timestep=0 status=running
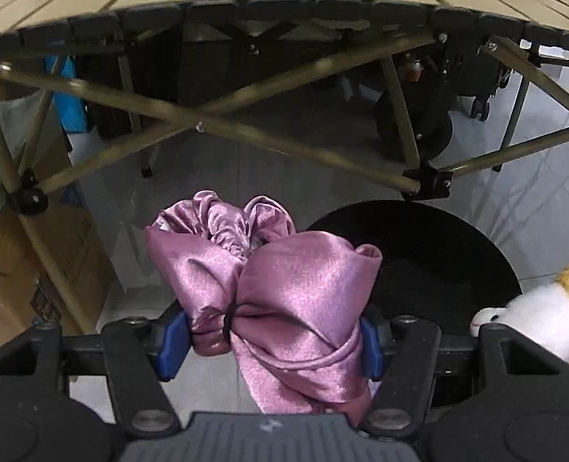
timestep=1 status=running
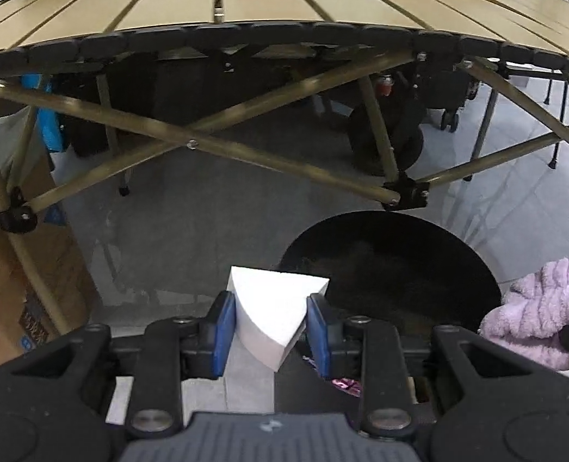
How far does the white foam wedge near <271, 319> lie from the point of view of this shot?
143 mm
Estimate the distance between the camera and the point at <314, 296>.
144 mm
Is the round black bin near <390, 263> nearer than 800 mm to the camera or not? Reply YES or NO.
YES
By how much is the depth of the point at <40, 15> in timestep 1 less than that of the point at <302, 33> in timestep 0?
510 mm
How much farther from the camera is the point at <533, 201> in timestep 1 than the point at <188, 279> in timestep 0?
780 mm
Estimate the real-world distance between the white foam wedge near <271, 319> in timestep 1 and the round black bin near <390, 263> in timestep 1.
337 mm
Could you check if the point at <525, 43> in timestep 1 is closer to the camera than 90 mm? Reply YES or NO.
NO
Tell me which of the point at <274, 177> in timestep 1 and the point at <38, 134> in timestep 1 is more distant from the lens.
the point at <274, 177> in timestep 1
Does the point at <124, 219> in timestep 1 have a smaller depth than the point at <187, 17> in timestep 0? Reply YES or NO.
NO
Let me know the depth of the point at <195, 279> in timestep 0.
128 mm
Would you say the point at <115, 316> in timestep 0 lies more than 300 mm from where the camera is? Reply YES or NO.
YES
